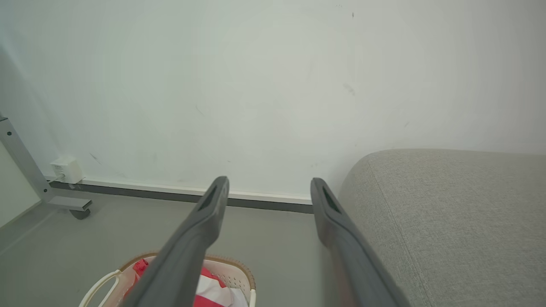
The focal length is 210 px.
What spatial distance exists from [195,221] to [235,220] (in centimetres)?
68.4

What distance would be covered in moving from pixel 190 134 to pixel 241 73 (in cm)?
25.7

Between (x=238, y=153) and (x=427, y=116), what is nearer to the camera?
(x=427, y=116)

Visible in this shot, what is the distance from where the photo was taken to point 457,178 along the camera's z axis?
0.32m

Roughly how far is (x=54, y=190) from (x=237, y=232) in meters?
0.85

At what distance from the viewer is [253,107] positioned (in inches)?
23.02

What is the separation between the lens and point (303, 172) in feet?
2.21

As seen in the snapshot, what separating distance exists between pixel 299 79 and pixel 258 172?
0.32 metres

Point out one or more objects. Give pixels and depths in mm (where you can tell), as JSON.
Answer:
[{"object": "basket", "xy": [239, 266], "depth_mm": 428}, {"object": "clothing", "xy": [141, 267]}, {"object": "seat", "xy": [452, 221], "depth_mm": 257}]

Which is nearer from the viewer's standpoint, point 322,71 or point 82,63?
point 322,71

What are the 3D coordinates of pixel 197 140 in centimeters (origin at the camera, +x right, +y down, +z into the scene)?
(-24.2, -9.4, 67.2)

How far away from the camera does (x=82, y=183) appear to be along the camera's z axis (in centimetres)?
83.4

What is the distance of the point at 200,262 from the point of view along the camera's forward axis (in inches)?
3.02

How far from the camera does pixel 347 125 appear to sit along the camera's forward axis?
57.1 cm

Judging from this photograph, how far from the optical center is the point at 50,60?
1.950ft

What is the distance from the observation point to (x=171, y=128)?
2.171 ft

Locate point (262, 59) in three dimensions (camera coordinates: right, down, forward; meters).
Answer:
(-0.026, -0.276, 0.516)

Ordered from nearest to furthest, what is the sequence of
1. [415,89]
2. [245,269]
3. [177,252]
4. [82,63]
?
[177,252], [245,269], [415,89], [82,63]
